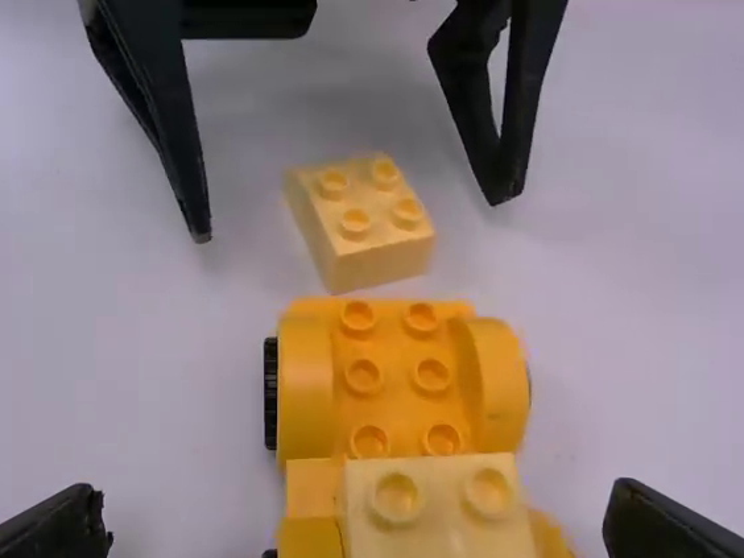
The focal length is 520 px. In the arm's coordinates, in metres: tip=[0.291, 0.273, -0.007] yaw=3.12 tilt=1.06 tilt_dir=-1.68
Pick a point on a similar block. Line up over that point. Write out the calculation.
Similar block: at (445, 534)
Going straight down, the gripper lands at: (354, 512)
Gap right in the picture ~ 0.013 m
Gap up in the picture ~ -0.006 m
Picture right, in the arm's axes = (cos(yaw), sin(yaw)) = (cos(3.12), sin(3.12)) = (-1.000, 0.022)
Picture up, in the arm's axes = (-sin(yaw), cos(yaw)) = (-0.022, -1.000)
Move = gap right * picture right + gap up * picture up = 0.013 * (-1.000, 0.022) + (-0.006) * (-0.022, -1.000) = (-0.013, 0.006) m
New position = tip + move = (0.291, 0.273) + (-0.013, 0.006) = (0.278, 0.279) m
Length of the move = sqrt((-0.013)**2 + 0.006**2) = 0.014 m
Lined up to begin with (within 0.02 m)? 0.014 < 0.02, so yes
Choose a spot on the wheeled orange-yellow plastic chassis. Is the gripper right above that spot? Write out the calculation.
Wheeled orange-yellow plastic chassis: at (399, 346)
Going straight down, the gripper lands at: (354, 512)
Gap right in the picture ~ 0.012 m
Gap up in the picture ~ 0.042 m
Picture right, in the arm's axes = (cos(yaw), sin(yaw)) = (cos(3.12), sin(3.12)) = (-1.000, 0.022)
Picture up, in the arm's axes = (-sin(yaw), cos(yaw)) = (-0.022, -1.000)
Move = gap right * picture right + gap up * picture up = 0.012 * (-1.000, 0.022) + 0.042 * (-0.022, -1.000) = (-0.013, -0.042) m
New position = tip + move = (0.291, 0.273) + (-0.013, -0.042) = (0.278, 0.231) m
Length of the move = sqrt((-0.013)**2 + (-0.042)**2) = 0.044 m
Lined up (within 0.02 m)? 0.044 >= 0.02, so no
